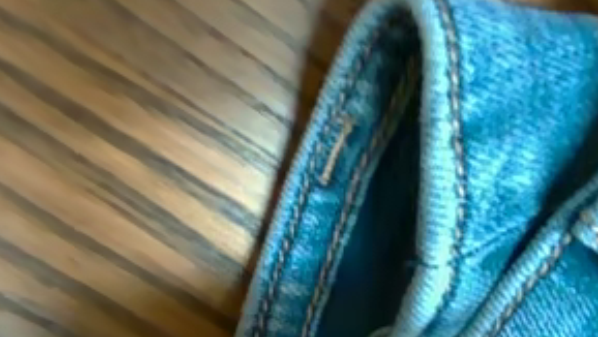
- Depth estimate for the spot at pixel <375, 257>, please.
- 89 mm
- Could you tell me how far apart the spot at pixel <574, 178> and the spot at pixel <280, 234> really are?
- 38 mm
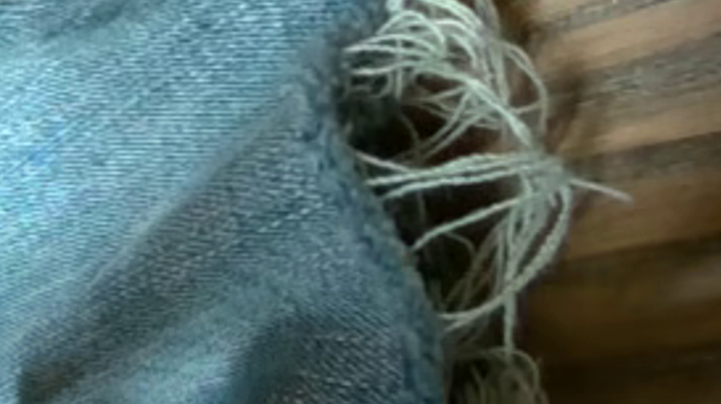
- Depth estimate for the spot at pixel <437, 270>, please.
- 100 mm
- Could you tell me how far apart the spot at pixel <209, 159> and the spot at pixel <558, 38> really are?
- 41 mm
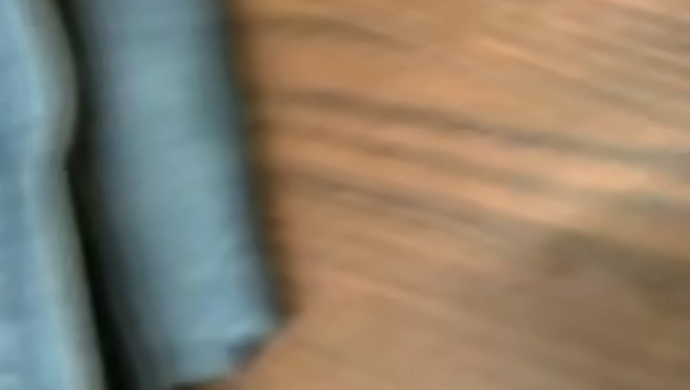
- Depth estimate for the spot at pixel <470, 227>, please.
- 214 mm
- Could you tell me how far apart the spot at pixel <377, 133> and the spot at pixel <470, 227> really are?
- 34 mm
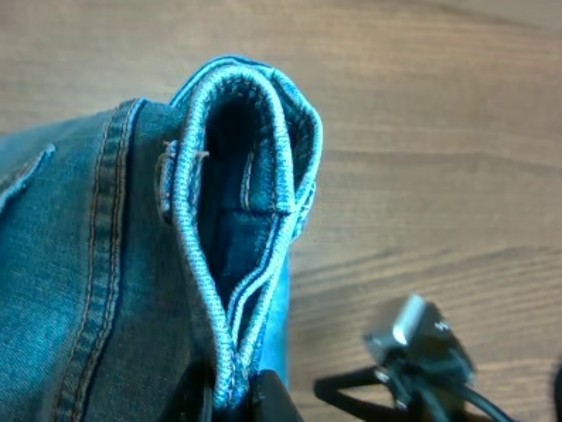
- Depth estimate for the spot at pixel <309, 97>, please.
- 431 mm
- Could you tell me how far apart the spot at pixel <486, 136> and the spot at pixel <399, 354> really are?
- 353 mm
